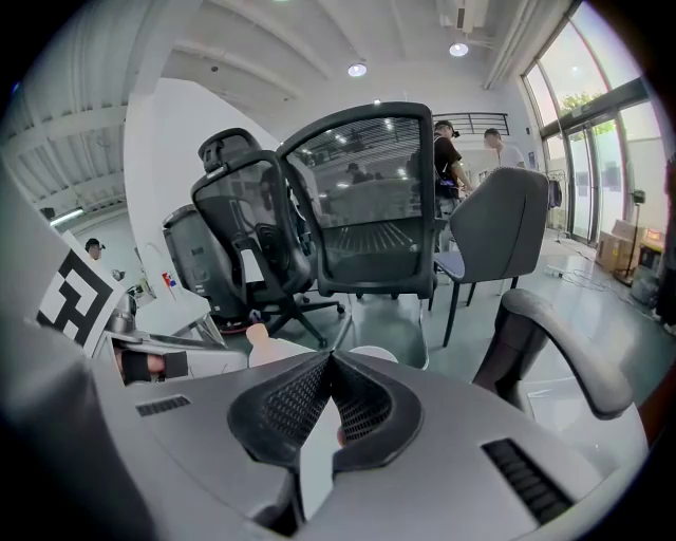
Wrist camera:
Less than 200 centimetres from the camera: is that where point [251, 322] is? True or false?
true
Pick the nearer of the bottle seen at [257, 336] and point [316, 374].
point [316, 374]
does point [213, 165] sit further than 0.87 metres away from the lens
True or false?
false
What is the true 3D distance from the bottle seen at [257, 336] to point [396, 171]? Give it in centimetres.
51.2
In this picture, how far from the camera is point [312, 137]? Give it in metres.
0.367
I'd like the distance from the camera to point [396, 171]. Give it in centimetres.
39.5
